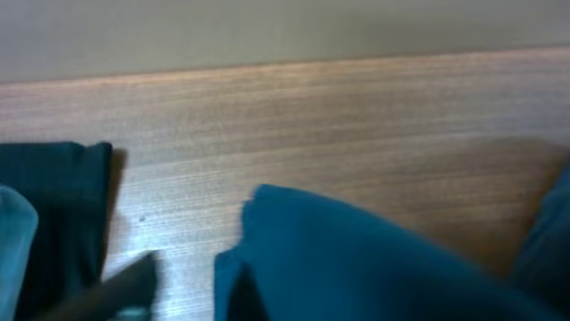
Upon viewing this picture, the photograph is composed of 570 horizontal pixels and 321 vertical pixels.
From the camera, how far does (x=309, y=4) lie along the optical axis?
0.250 meters

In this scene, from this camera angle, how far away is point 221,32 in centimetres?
27.0

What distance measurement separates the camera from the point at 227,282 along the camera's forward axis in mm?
227

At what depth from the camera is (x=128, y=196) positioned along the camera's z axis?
26.1 centimetres

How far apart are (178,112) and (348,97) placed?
16.7 centimetres

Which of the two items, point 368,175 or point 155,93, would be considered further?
point 155,93

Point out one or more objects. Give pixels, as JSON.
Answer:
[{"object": "navy cloth", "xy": [377, 271]}]

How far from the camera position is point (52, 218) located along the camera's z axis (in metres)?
0.236

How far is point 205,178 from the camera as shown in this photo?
26.8 cm

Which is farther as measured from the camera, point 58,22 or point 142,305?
point 58,22

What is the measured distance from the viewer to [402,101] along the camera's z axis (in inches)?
11.71

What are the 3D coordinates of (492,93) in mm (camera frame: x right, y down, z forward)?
(210, -68, 302)

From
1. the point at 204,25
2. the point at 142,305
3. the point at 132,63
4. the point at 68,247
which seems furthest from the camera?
the point at 132,63

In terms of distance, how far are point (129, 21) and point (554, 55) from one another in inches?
16.78

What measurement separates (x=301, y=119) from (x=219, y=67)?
10.4 centimetres

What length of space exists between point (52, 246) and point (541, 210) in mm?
397

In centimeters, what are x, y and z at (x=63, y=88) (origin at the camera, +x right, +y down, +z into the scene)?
(-22.5, -7.3, 30.3)

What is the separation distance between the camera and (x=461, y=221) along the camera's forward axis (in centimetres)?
25.3
